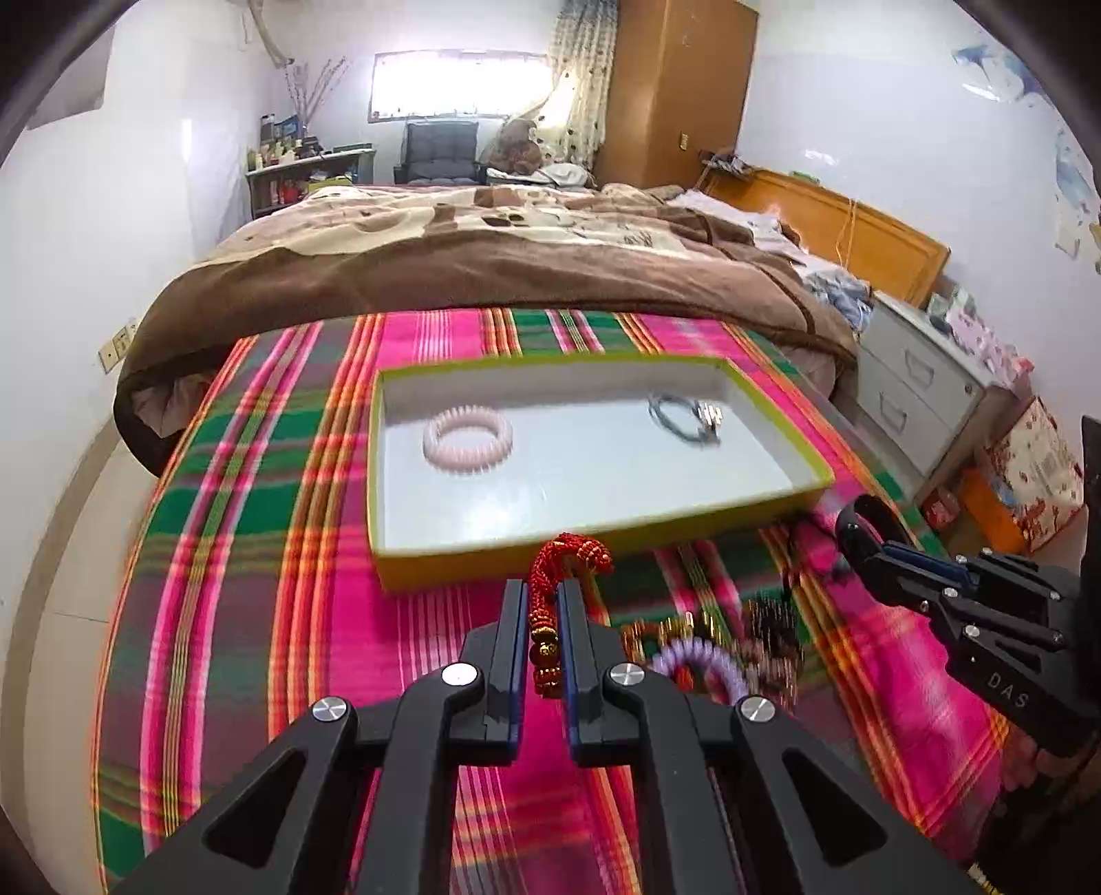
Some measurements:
Operator: Using the pink coil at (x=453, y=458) as the anchor, which vertical direction in the image is the plaid cloth at (x=254, y=607)? Answer up or down.
Options: down | up
Robot: down
Operator: With respect to the camera, is the pink coil moved farther or closer when it's brought to the plaid cloth at (x=254, y=607)?
Options: farther | closer
Robot: closer
Operator: Find the pink coil in the image. Is the plaid cloth at (x=254, y=607) to the right or left of it?
Options: right | left
Robot: left
